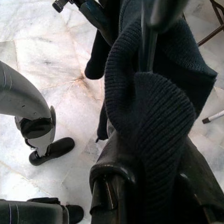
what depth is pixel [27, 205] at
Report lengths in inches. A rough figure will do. Roughly 14 in.
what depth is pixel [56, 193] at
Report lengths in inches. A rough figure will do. Roughly 30 in.
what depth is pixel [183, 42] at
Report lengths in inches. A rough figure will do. Roughly 3 in.
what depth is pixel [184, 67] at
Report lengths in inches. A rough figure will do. Roughly 3 in.
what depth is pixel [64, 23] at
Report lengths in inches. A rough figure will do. Roughly 43 in.
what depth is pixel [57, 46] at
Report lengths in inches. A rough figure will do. Roughly 40 in.
